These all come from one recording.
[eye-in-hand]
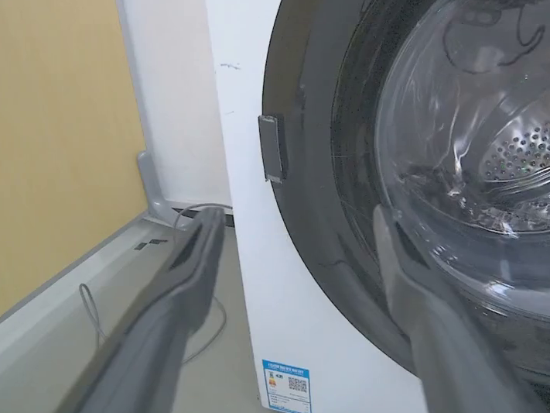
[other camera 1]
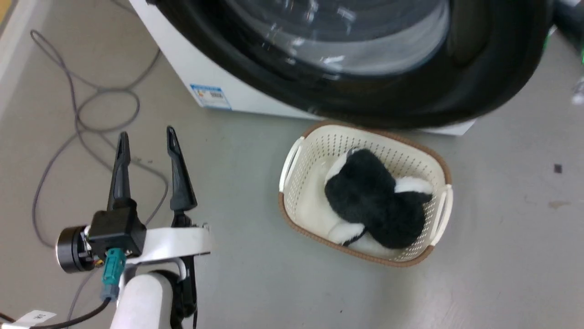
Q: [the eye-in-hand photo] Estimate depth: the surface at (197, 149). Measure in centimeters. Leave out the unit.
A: 105.2
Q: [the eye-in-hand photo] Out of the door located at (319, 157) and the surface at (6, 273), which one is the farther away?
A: surface at (6, 273)
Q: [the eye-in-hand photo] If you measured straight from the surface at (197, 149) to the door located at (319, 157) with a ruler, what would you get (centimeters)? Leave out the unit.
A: 76.6
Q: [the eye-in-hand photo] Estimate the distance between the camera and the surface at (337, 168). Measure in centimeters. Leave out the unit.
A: 34.3
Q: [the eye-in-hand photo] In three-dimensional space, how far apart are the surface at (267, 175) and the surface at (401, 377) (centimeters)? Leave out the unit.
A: 31.2
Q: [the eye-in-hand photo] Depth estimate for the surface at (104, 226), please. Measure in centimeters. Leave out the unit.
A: 98.4
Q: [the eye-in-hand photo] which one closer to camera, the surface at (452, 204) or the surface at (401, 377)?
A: surface at (452, 204)
